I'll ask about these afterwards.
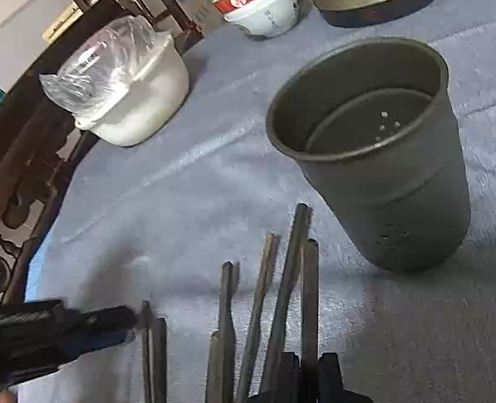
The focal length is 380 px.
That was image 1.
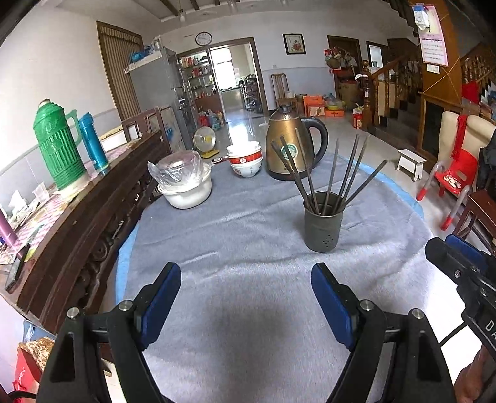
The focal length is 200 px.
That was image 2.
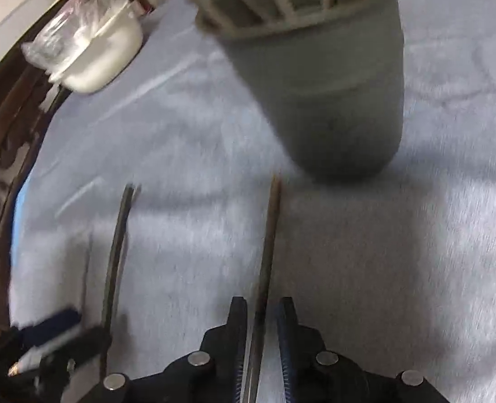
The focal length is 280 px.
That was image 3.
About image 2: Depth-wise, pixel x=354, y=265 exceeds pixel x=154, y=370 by 118 millimetres.
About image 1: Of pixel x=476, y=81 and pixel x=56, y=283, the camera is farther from pixel x=56, y=283.
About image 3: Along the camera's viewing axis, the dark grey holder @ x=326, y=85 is 85 millimetres out.
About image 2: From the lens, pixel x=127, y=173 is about 615 millimetres away.
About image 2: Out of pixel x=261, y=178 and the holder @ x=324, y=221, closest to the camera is the holder @ x=324, y=221.
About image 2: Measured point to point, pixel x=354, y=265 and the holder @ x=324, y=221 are 115 millimetres apart.
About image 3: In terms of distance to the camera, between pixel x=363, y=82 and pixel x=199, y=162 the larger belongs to pixel x=199, y=162.
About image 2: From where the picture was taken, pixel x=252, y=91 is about 4382 millimetres away.
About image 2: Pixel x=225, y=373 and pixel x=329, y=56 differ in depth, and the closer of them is pixel x=225, y=373.
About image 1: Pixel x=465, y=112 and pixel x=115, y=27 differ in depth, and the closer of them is pixel x=465, y=112.
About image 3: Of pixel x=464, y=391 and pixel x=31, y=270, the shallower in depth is pixel x=464, y=391.
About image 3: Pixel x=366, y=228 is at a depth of 130 millimetres.
